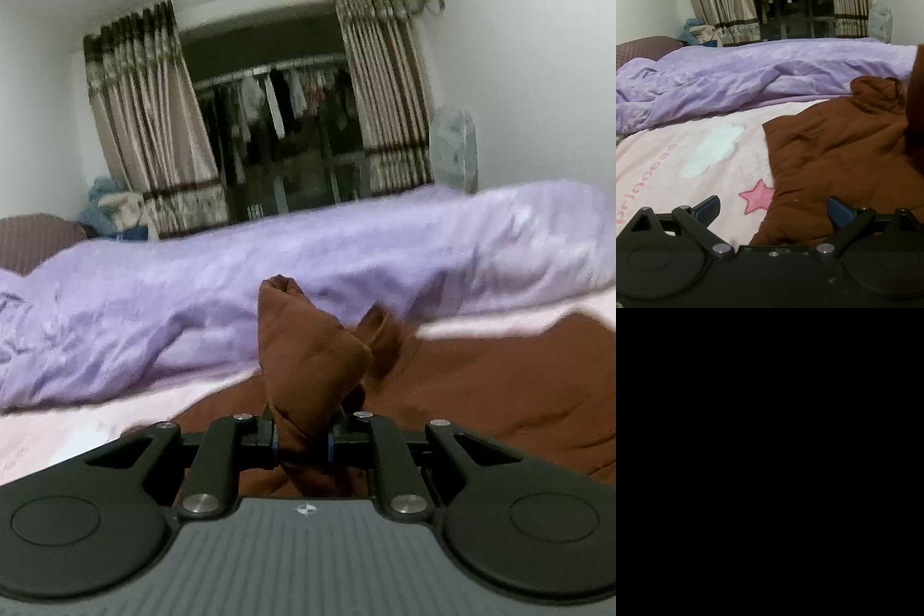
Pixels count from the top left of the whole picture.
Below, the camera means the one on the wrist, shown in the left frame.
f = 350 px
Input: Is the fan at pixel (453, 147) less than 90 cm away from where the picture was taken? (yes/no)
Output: No.
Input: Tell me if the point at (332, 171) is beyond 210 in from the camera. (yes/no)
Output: No.
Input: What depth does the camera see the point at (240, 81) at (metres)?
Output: 2.508
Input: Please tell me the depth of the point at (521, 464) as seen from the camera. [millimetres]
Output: 60
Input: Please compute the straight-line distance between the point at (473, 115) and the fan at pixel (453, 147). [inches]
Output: 10.9
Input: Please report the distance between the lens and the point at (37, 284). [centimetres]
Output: 86.8
